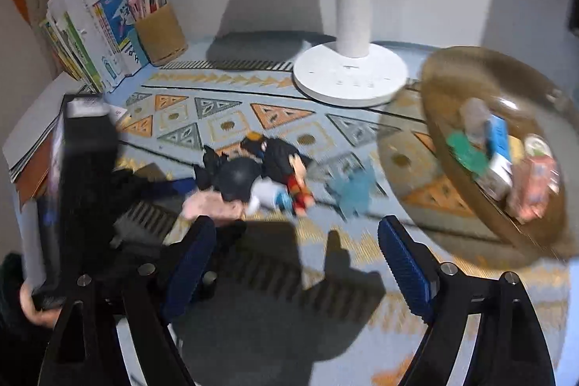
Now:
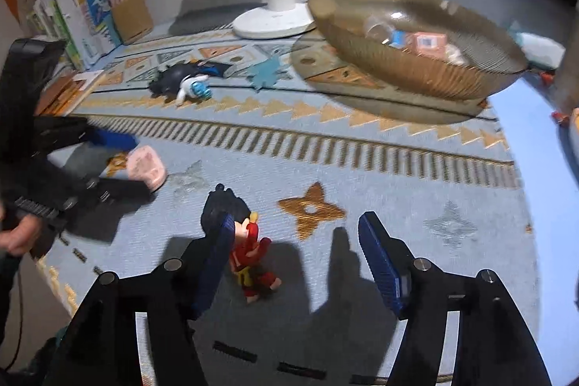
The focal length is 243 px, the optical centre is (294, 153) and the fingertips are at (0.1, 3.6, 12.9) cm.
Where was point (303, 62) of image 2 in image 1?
[395, 161]
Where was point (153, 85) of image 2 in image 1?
[201, 173]
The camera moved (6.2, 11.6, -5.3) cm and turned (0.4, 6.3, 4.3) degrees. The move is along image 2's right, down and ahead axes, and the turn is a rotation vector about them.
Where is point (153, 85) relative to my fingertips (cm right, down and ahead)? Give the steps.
In image 1: (201, 173)
Lens distortion: too large to triangulate
Estimated depth ~ 25.9 cm
Right of the camera ~ -17.7 cm
Down from the camera ~ -8.5 cm
From the fingertips = (right, down, depth) - fingertips = (-17.7, -8.5, 25.9) - (0.1, 3.6, 12.9) = (-17.8, -12.1, 13.0) cm
Would closing now pinch that exact spot? no
